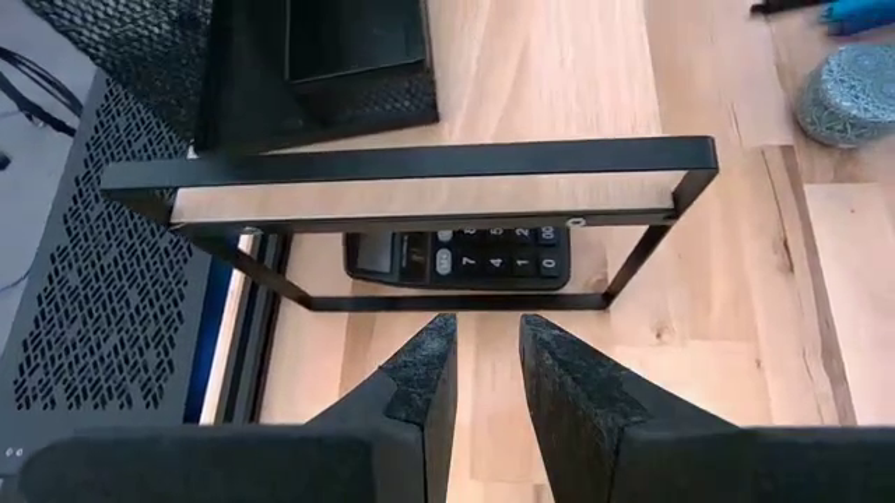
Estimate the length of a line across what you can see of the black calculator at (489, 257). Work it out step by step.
Real span ~ 14.4 cm
Edges: (344, 257), (569, 257)
Span in the image = 569 - 344 = 225 px
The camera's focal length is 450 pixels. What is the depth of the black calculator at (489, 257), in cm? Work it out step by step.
Distance = focal length * real span / span in the image = 450 * 14.4 / 225 = 28.8 cm
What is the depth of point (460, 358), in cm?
29.4
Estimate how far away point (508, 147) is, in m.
0.138
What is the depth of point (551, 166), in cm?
13.4
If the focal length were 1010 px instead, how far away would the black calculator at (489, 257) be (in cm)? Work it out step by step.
Distance = focal length * real span / span in the image = 1010 * 14.4 / 225 = 64.6 cm
